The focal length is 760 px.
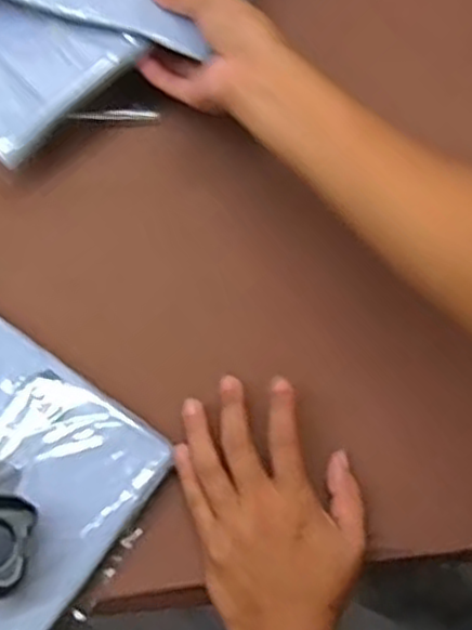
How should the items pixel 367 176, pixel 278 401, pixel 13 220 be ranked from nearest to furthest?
pixel 367 176 → pixel 278 401 → pixel 13 220

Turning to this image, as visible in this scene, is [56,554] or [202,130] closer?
[56,554]

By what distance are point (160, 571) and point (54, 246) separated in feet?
0.706

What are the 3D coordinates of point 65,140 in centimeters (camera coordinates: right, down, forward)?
(-12.2, -12.5, 53.2)

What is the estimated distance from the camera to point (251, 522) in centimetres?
44.3

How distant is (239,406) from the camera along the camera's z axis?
0.465m

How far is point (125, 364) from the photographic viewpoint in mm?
484

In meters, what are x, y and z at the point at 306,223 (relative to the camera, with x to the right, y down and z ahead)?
(0.048, -0.062, 0.511)

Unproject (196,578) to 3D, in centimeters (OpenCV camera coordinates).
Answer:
(-2.3, 15.4, 46.1)

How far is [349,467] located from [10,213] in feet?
0.911

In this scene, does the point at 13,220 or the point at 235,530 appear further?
the point at 13,220

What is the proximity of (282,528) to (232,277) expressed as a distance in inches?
6.31

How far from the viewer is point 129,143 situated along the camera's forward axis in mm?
527

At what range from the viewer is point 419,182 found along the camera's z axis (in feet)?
1.300

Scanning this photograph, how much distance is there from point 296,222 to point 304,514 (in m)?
0.187

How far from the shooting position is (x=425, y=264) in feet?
1.311

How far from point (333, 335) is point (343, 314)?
0.015m

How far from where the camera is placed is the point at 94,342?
1.599 feet

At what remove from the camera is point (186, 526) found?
47.1cm

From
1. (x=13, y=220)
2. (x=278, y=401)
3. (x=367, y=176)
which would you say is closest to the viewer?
(x=367, y=176)

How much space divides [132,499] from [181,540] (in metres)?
0.043

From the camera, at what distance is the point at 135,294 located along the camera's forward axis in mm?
498
